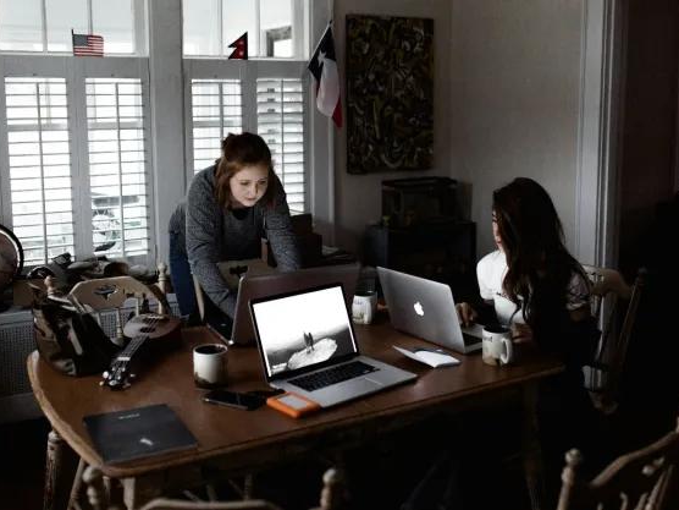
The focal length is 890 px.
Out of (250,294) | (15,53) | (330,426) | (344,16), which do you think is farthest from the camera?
(344,16)

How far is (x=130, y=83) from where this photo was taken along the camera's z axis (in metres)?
4.45

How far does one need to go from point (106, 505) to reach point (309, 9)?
317 centimetres

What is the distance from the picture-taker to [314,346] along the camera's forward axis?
2718 mm

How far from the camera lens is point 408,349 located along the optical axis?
2923mm

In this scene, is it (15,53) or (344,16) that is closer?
(15,53)

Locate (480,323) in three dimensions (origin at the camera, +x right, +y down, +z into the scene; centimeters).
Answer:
(50, 24, 317)

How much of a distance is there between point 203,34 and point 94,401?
2662 mm

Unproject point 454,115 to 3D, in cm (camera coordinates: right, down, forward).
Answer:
(70, -84, 539)

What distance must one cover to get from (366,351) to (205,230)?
834 mm

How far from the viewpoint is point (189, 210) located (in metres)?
3.37

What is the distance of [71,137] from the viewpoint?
171 inches

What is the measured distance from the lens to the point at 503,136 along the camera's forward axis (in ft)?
16.5

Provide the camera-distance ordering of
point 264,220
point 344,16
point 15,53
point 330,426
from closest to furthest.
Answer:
point 330,426
point 264,220
point 15,53
point 344,16

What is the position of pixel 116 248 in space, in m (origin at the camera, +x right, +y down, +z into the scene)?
(-1.13, -0.03, 4.54)

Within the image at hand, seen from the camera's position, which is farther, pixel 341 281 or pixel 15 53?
pixel 15 53

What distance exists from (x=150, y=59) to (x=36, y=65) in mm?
548

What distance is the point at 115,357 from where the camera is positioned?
2.71 m

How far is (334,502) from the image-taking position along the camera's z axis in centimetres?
161

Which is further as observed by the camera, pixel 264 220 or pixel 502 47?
pixel 502 47

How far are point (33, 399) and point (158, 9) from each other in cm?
196

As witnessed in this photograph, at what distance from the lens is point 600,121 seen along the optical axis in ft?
14.4

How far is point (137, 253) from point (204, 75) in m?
0.98
